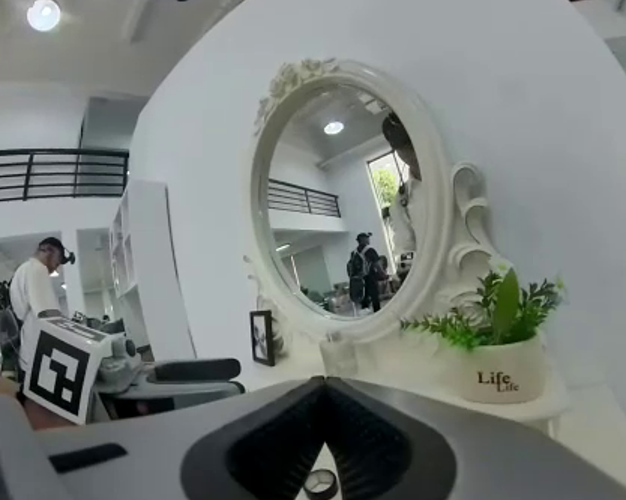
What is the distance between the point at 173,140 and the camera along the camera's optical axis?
133.6cm

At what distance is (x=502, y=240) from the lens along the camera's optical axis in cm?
30.8

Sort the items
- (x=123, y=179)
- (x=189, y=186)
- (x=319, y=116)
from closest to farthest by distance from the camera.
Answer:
(x=319, y=116), (x=189, y=186), (x=123, y=179)

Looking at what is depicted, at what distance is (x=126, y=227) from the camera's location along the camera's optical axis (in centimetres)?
130.6

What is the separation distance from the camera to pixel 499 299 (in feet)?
0.736

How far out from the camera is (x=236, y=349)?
0.867 meters

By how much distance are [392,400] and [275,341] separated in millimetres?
582

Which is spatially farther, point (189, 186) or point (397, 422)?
point (189, 186)

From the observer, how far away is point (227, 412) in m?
0.070

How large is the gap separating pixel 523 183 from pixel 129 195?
177.4 cm

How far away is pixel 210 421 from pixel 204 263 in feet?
3.489

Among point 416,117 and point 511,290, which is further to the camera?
point 416,117

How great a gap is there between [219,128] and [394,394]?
41.70 inches

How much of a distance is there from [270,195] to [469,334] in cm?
60.7

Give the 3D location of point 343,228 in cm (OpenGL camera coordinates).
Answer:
(6.9, 4.9, -52.2)

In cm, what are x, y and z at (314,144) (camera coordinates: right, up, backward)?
(0.2, 27.3, -56.6)

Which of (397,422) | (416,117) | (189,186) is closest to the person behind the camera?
(397,422)

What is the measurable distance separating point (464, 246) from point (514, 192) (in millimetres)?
130

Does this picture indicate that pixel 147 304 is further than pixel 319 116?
Yes

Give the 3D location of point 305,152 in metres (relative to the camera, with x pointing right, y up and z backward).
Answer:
(-0.021, 0.261, -0.588)

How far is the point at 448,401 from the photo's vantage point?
240 millimetres

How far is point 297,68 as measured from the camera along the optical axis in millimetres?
493

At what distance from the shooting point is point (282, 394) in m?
0.085
